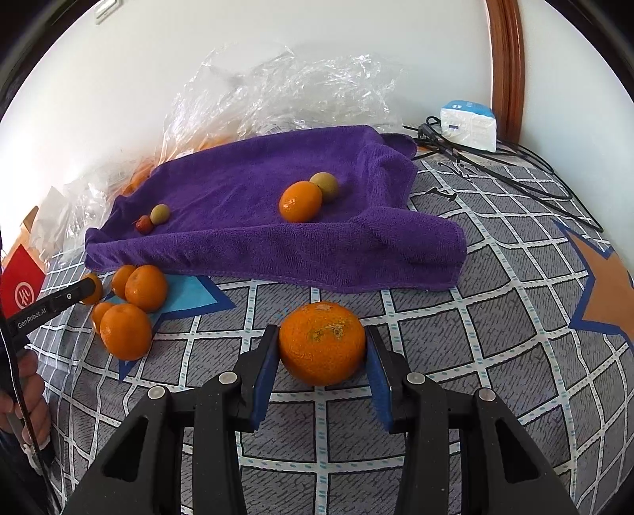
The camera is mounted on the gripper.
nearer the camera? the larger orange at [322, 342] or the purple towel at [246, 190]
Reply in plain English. Of the larger orange at [322, 342] and the purple towel at [246, 190], the camera is closer to the larger orange.
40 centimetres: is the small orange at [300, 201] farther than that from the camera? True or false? False.
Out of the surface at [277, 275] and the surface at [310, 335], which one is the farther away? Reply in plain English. Of the surface at [277, 275] and the surface at [310, 335], the one sitting further away is the surface at [277, 275].
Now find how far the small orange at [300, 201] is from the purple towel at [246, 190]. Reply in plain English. The purple towel at [246, 190] and the small orange at [300, 201] are 10.5 centimetres apart.
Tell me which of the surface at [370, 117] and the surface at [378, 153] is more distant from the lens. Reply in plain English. When the surface at [370, 117] and the surface at [378, 153] are compared by camera distance, the farther is the surface at [370, 117].
